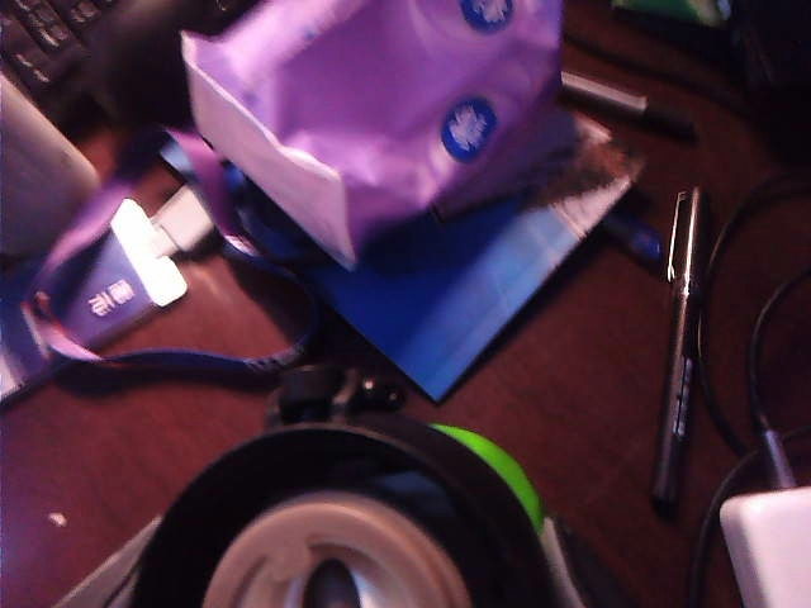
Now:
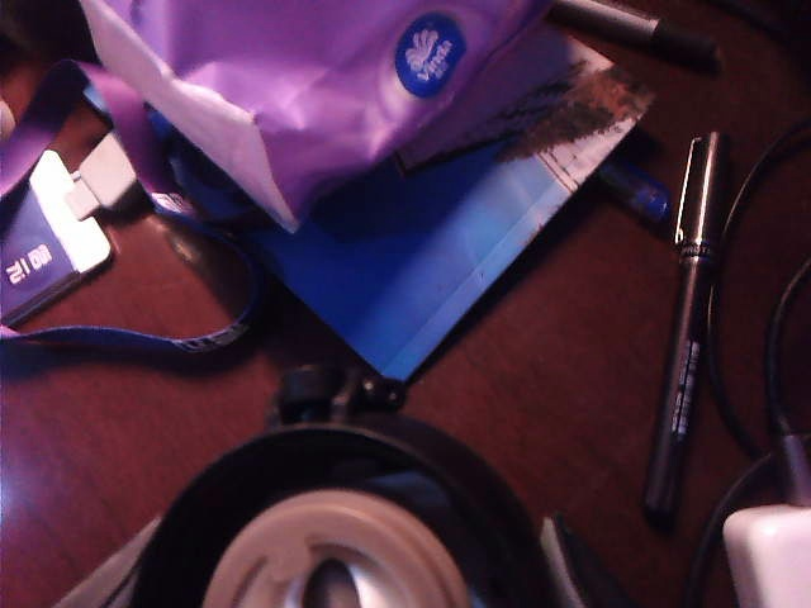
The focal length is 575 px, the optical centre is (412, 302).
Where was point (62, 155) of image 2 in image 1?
[140, 204]
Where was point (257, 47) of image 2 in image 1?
[339, 121]
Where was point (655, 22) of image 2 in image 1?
[645, 104]
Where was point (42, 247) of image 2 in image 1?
[122, 282]
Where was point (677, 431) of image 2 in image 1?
[677, 433]
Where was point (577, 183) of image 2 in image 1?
[584, 230]
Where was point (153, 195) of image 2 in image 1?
[228, 238]
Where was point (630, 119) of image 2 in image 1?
[626, 179]
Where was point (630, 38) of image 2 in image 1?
[625, 117]
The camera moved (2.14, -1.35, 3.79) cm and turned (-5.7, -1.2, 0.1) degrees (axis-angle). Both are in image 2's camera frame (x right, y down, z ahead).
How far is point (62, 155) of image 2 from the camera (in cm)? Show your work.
Match in image 1: (140, 204)
Lens distortion: small
With the camera's turn undone = (140, 204) rotated by (5.7, 1.2, -0.1) degrees = (149, 146)
Shift in x = 149 − 62 = 87 px
Pixels from centre = 149 − 412 = -263 px
Depth = (focal length × move right − pixels from centre × move ahead) ÷ shift = (575 × 2.14 − (-263) × 3.79) ÷ 87 = (1230.5 − (-996.77)) ÷ 87 = 2227.27 ÷ 87 = 25.6 cm
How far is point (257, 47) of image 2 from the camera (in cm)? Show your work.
Match in image 1: (339, 121)
Lens distortion: small
With the camera's turn undone = (339, 121) rotated by (5.7, 1.2, -0.1) degrees = (348, 57)
Shift in x = 348 − 257 = 91 px
Pixels from centre = 348 − 412 = -64 px
Depth = (focal length × move right − pixels from centre × move ahead) ÷ shift = (575 × 2.14 − (-64) × 3.79) ÷ 91 = (1230.5 − (-242.56)) ÷ 91 = 1473.06 ÷ 91 = 16.2 cm
